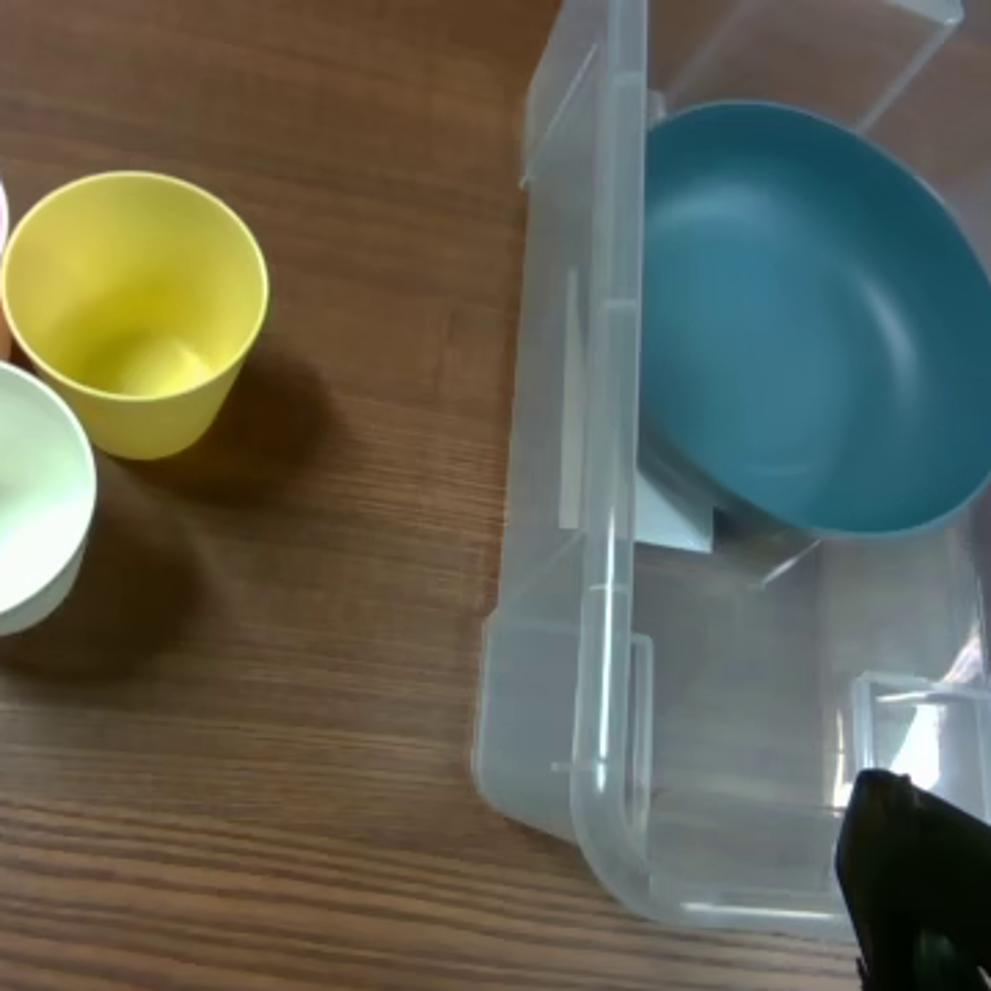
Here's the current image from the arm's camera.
(1) Hey, can you tell whether the blue bowl seen at (829, 359) is left or right of the gripper in this picture?
Solution: Right.
(2) For horizontal alignment with the stationary gripper, must the yellow cup be moved to the left?
Solution: Nope.
